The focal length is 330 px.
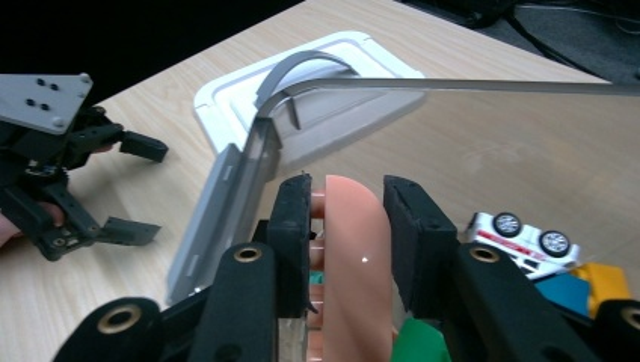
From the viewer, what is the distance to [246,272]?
0.211ft

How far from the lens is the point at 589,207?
219 mm

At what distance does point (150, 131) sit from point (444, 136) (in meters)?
0.314

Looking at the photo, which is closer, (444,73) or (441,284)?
(441,284)

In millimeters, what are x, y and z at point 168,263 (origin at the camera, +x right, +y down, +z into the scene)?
(-124, 68, 268)

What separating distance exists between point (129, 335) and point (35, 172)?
25.2 centimetres

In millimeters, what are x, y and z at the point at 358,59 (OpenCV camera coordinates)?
(48, -150, 405)

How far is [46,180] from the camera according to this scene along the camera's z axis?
23.5 cm

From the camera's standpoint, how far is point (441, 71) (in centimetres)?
39.0

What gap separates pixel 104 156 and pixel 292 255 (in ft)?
1.169

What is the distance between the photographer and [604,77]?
129.5cm

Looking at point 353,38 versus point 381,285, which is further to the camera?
point 353,38

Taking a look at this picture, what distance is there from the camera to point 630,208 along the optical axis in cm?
19.7

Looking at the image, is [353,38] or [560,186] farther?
[353,38]

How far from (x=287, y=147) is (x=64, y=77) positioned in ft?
0.537

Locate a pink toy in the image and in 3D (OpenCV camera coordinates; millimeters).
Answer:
[355, 264], at (9, 22, 85)

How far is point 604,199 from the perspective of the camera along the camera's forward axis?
20.8 cm

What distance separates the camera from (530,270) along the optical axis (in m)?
0.201
